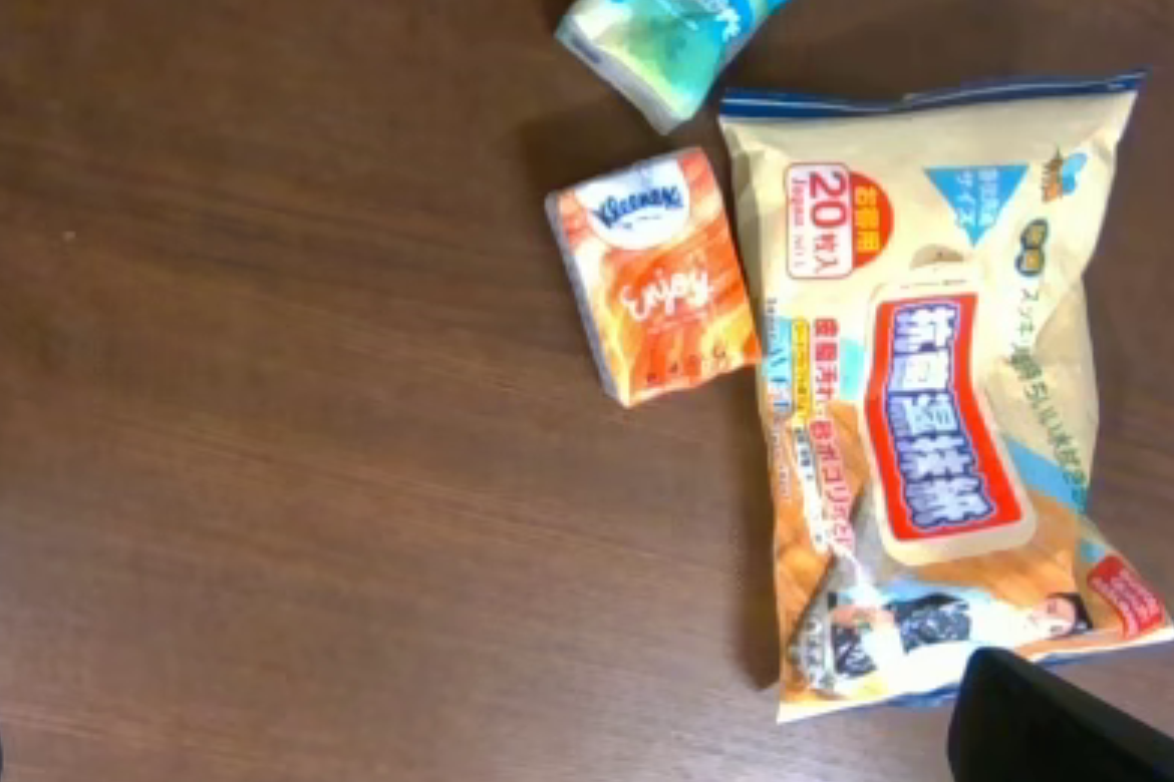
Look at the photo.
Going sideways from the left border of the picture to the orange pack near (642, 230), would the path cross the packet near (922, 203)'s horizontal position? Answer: no
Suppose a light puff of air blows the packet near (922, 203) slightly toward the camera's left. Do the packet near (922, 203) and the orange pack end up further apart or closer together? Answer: closer together
